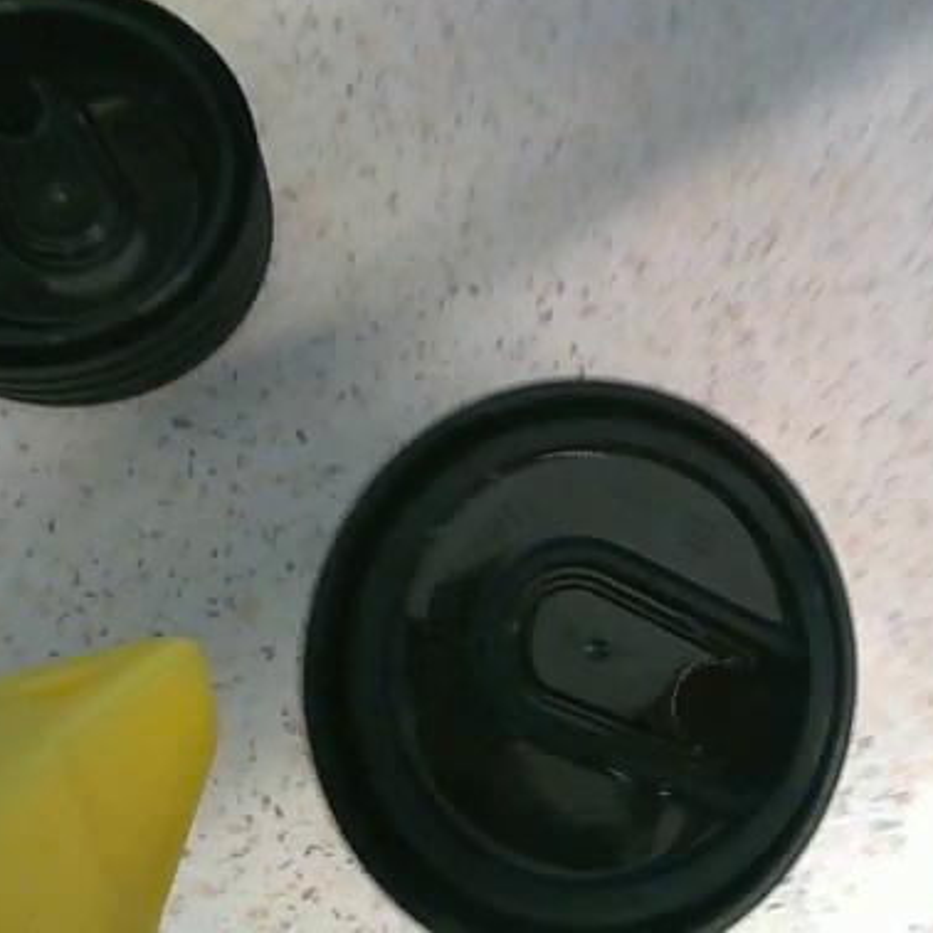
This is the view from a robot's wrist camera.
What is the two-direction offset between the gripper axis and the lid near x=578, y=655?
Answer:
To center the lid near x=578, y=655 on the tool axis, the gripper moves 0.7 cm to the left and 3.3 cm down.
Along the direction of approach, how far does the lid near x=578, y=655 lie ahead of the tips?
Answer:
In the pointing direction, the distance still to close between the jaws and the lid near x=578, y=655 is 3.8 cm.
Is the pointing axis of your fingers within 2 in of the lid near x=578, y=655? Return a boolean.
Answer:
True
